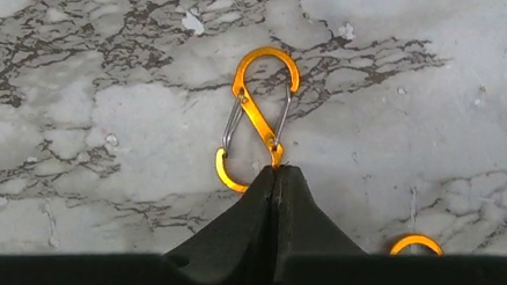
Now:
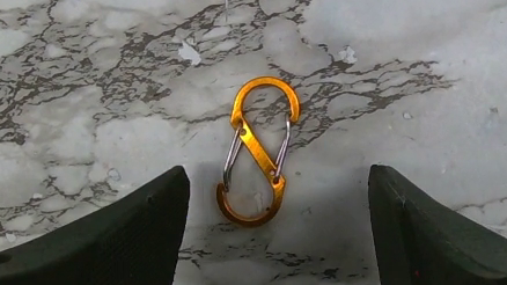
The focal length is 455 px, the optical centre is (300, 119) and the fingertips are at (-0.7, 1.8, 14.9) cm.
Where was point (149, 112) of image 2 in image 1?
[151, 79]
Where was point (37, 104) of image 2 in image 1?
[35, 67]
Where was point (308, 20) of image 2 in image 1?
out of view
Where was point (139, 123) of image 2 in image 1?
[140, 89]
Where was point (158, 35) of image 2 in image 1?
[162, 4]
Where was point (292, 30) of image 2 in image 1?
[294, 5]
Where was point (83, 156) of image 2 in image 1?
[81, 121]
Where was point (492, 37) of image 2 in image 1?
[482, 21]
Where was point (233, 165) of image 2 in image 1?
[233, 132]
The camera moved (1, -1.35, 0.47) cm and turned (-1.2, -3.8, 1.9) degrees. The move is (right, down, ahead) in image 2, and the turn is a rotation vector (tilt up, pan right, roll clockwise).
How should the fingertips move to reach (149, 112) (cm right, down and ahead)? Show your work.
Match in image 1: (151, 79)
Lens distortion: small
Without the rotation = (151, 79) rotated by (1.2, 3.8, -1.9) degrees = (182, 75)
Parallax in y = 75 - 112 = -37 px
Pixels from centre = 75 - 119 = -44 px
Depth = (focal length · move down - pixels from centre · move ahead) / parallax = (455 · (-1.35) - (-44) · 0.47) / (-37) = (-614.25 - (-20.68)) / (-37) = -593.57 / (-37) = 16.0 cm
Right of the camera = (x - centre x) · depth / focal length = (149 - 300) · 16.0 / 455 = -5.3 cm
Down from the camera = (y - centre y) · depth / focal length = (112 - 119) · 16.0 / 455 = -0.2 cm
Offset = (right, down, depth) - fingertips = (-5.3, -0.2, 16.0) - (-0.7, 1.8, 14.9) = (-4.6, -2.0, 1.1) cm
Between the fingers? no
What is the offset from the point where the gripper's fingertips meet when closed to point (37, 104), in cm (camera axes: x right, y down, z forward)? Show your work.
Match in image 1: (35, 67)
Lens distortion: small
Without the rotation = (35, 67) rotated by (1.2, 3.8, -1.9) degrees = (72, 67)
Parallax in y = 67 - 104 = -37 px
Pixels from centre = 67 - 119 = -52 px
Depth = (focal length · move down - pixels from centre · move ahead) / parallax = (455 · (-1.35) - (-52) · 0.47) / (-37) = (-614.25 - (-24.44)) / (-37) = -589.81 / (-37) = 15.9 cm
Right of the camera = (x - centre x) · depth / focal length = (37 - 300) · 15.9 / 455 = -9.2 cm
Down from the camera = (y - centre y) · depth / focal length = (104 - 119) · 15.9 / 455 = -0.5 cm
Offset = (right, down, depth) - fingertips = (-9.2, -0.5, 15.9) - (-0.7, 1.8, 14.9) = (-8.5, -2.3, 1.0) cm
Between the fingers? no
